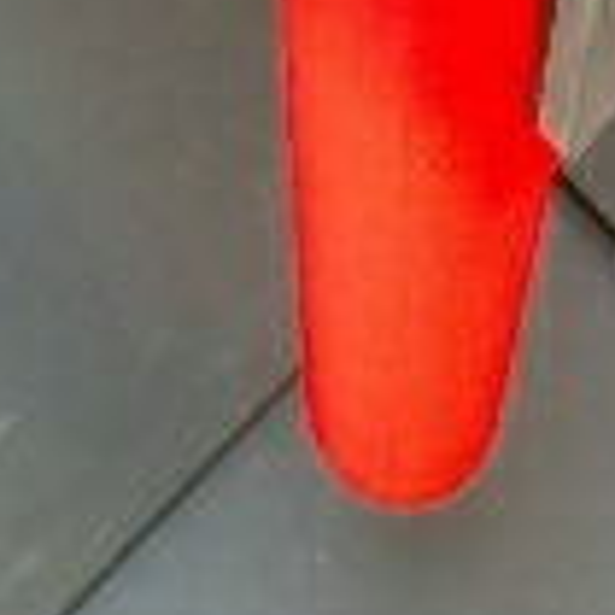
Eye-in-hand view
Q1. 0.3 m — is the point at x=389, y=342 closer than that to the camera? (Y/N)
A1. Y

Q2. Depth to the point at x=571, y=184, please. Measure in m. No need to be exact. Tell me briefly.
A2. Roughly 0.37 m from the viewpoint.

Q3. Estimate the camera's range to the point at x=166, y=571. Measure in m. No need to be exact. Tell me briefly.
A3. 0.32 m, roughly.

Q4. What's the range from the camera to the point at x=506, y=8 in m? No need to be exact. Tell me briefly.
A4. Roughly 0.13 m.

